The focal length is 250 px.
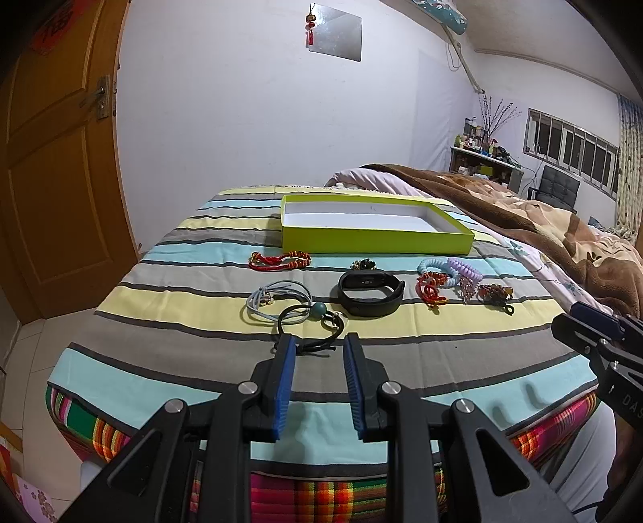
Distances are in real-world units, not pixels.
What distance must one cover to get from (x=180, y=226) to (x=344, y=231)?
0.271 m

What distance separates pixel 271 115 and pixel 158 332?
4.417 ft

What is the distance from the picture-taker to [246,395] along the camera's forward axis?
7.3 centimetres

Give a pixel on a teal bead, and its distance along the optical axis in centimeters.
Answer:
[319,309], 20.7 centimeters

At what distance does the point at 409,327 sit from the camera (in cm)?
20.1

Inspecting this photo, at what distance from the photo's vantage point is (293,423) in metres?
0.126

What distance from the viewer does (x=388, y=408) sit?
7.1cm

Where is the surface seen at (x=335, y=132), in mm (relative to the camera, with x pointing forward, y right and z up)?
(1381, 114, 912)

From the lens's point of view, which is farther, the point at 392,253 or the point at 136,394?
the point at 392,253

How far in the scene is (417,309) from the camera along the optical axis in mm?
221

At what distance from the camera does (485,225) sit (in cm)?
62.0

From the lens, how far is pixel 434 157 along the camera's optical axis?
1.957 metres

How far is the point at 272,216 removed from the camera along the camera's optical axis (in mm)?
398

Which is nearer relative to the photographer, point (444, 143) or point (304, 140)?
point (304, 140)

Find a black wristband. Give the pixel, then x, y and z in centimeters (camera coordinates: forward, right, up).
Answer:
[370, 295], at (23.9, 5.2, -1.8)

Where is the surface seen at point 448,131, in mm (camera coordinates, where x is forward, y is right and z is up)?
(1880, 1285, 1426)

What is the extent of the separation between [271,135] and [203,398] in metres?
1.389

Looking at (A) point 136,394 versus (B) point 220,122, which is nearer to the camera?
(A) point 136,394

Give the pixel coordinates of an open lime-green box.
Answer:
(373,240)

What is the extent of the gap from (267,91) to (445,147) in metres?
1.818

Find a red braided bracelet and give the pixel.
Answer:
(279, 259)
